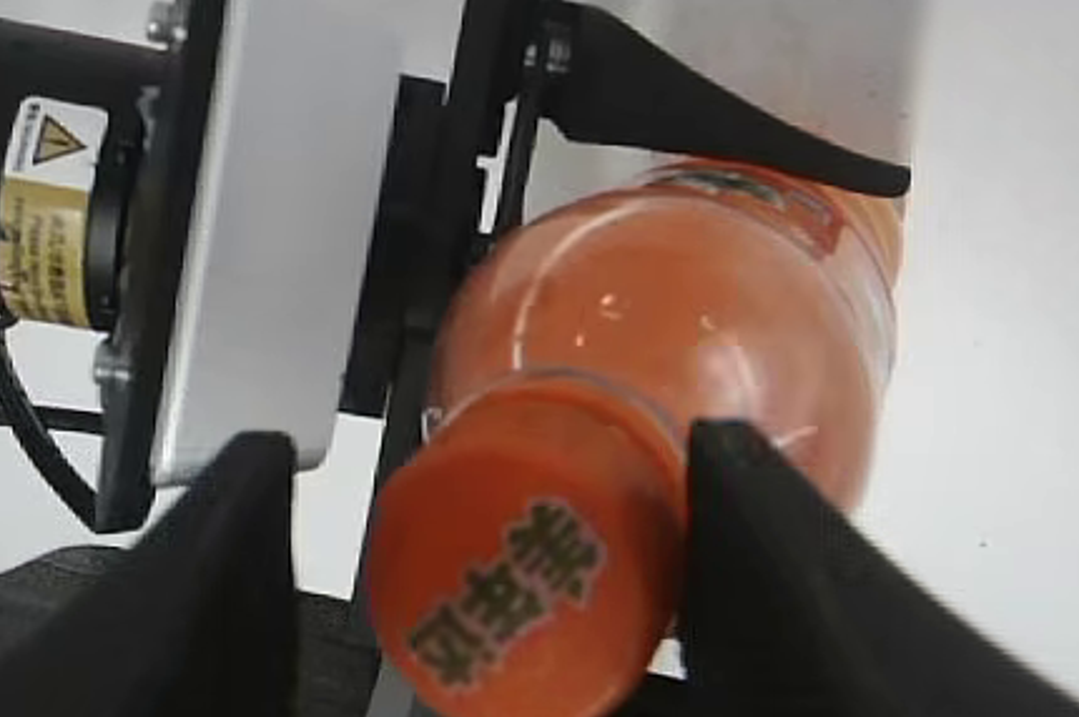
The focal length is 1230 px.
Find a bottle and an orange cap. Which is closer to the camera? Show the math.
Bottle: at (706, 292), depth ≈ 14.6 cm
Orange cap: at (528, 537), depth ≈ 11.1 cm
Depths: 11.1 < 14.6
Closer to the camera: orange cap
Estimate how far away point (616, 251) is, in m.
0.15
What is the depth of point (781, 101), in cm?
33.3
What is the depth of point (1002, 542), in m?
0.34
